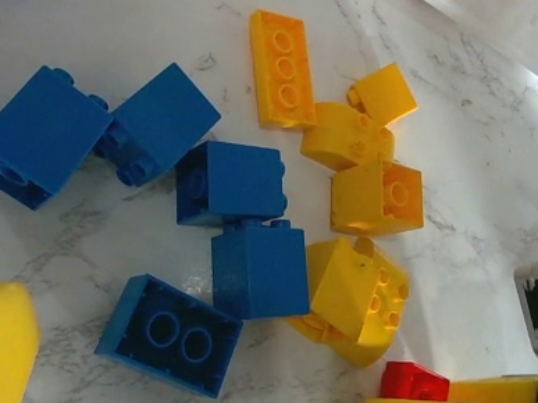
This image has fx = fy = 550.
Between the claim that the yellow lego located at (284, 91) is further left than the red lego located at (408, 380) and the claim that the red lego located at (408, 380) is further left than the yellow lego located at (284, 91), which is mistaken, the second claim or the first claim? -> The second claim.
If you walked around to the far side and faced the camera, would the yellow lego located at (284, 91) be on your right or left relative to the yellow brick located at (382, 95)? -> Right.
